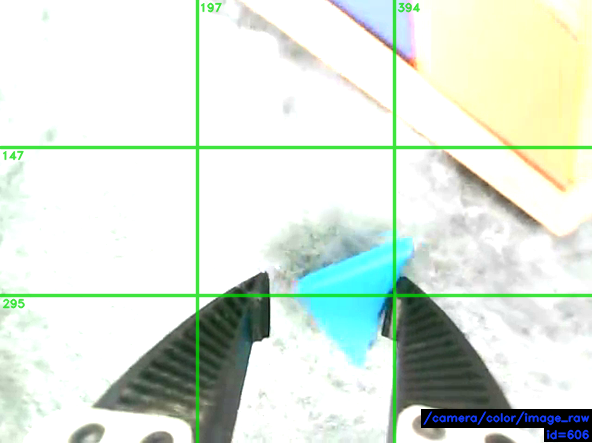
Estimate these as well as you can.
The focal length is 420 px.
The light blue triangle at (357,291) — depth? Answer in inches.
4.6 inches

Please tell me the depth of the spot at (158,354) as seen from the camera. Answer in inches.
3.6 inches

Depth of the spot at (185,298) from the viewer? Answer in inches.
5.2 inches

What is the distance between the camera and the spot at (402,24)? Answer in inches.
3.6 inches

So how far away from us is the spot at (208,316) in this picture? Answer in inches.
4.1 inches

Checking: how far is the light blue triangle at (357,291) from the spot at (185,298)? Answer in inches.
2.1 inches

